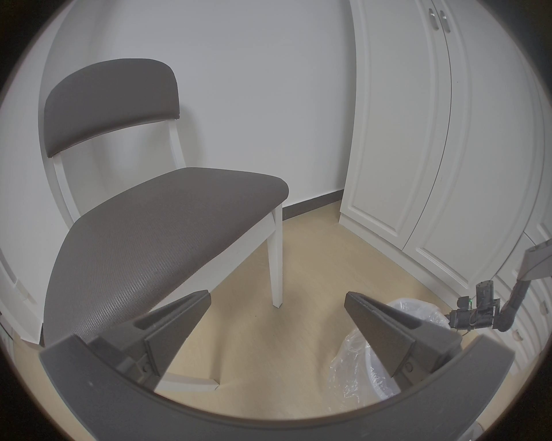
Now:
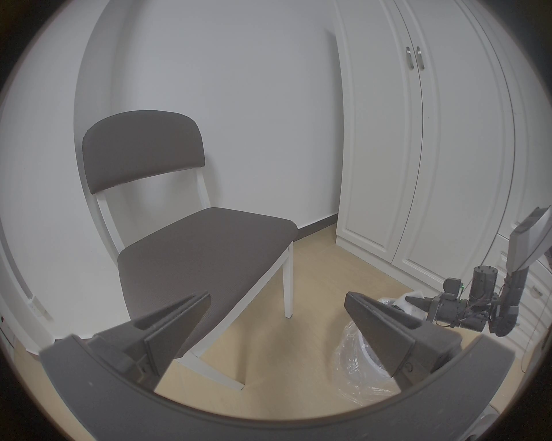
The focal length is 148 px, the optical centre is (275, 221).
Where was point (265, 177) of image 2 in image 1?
[258, 138]
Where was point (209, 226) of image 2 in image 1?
[169, 185]
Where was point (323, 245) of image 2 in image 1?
[324, 223]
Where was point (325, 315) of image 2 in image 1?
[321, 307]
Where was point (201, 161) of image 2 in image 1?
[174, 111]
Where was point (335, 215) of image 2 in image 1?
[340, 191]
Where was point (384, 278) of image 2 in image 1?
[391, 266]
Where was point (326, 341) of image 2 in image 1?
[319, 339]
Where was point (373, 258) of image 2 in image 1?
[380, 242]
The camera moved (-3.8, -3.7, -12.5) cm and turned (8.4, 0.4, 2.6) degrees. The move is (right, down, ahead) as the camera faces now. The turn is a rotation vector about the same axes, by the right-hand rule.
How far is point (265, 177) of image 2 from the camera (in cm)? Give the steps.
Match in image 1: (258, 138)
Lens distortion: too large to triangulate
Depth by eye ≈ 77.1 cm
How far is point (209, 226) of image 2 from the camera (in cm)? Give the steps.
Match in image 1: (169, 185)
Lens distortion: too large to triangulate
Depth by eye ≈ 38.6 cm
